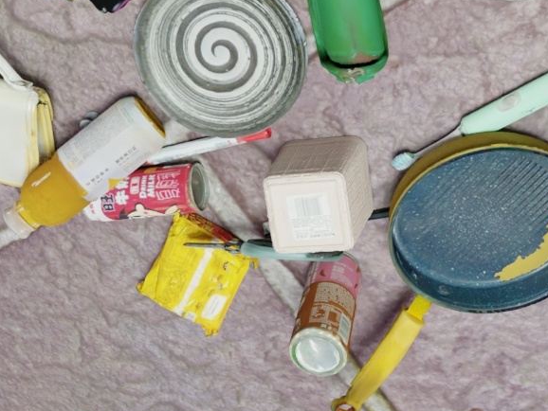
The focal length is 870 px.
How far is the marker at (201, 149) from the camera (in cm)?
92.1
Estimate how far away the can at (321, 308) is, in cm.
89.4
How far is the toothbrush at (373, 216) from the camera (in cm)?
91.8
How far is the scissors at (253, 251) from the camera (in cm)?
88.9
